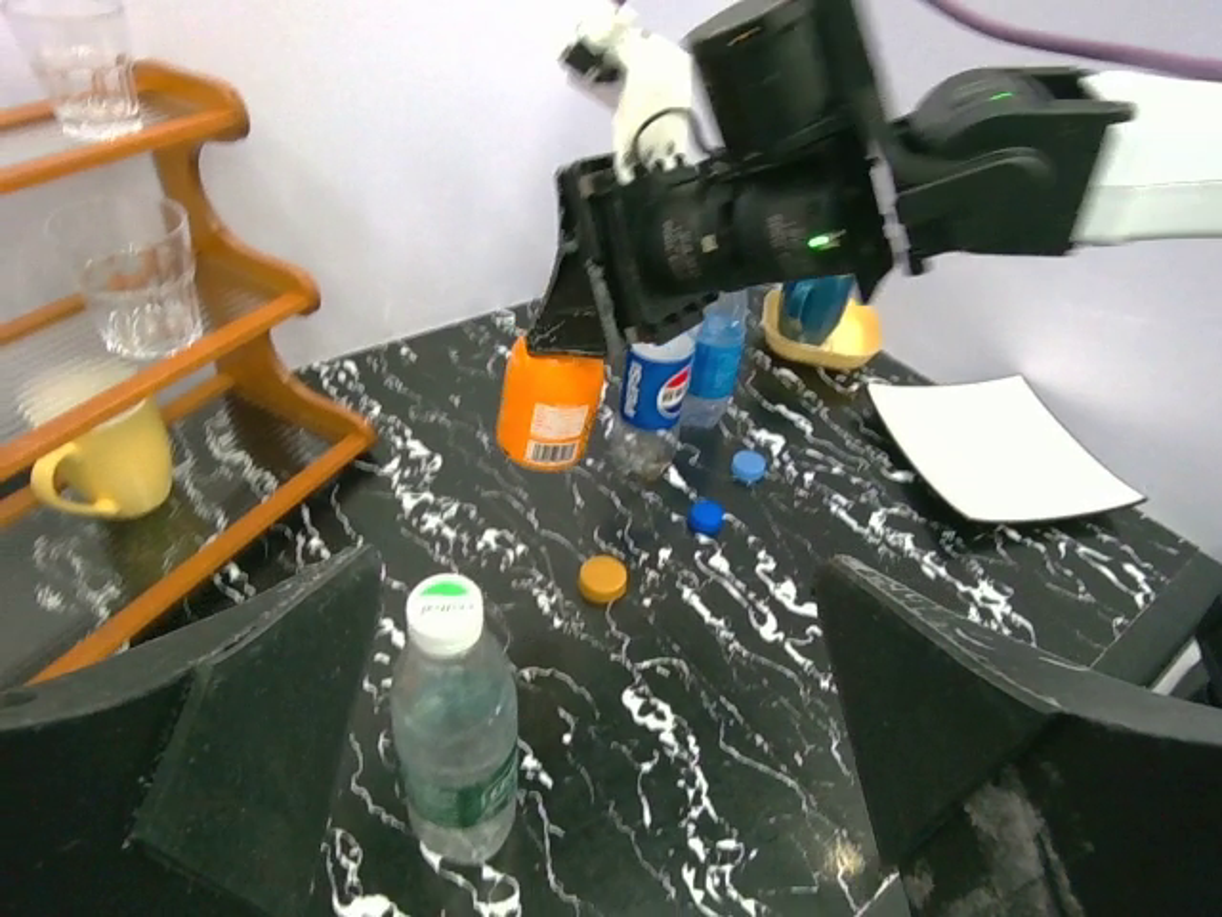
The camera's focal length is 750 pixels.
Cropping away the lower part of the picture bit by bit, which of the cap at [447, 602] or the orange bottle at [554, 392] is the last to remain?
the orange bottle
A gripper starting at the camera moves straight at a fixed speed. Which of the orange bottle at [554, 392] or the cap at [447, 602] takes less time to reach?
the cap
